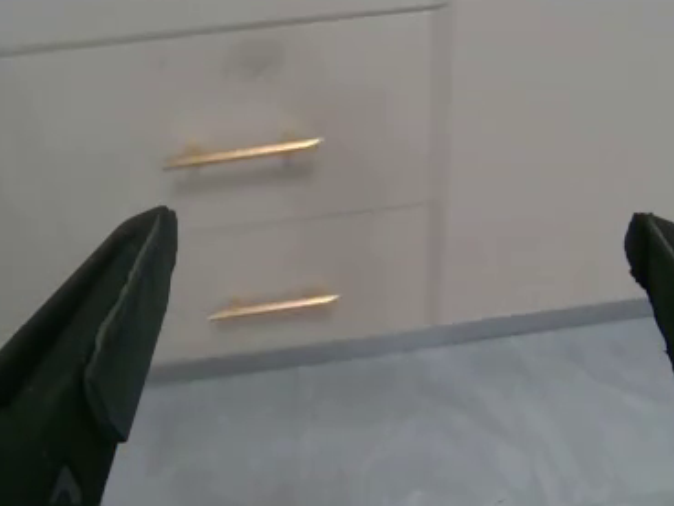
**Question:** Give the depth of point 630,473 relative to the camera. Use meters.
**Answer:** approx. 0.795 meters

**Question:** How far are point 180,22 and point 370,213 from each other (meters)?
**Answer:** approx. 0.314 meters

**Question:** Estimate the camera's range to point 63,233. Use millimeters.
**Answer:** approx. 700 millimeters

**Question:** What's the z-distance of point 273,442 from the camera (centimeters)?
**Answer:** approx. 86.7 centimeters

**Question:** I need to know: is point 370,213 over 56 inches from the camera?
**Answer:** no

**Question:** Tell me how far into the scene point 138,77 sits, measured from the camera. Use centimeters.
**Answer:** approx. 58.0 centimeters

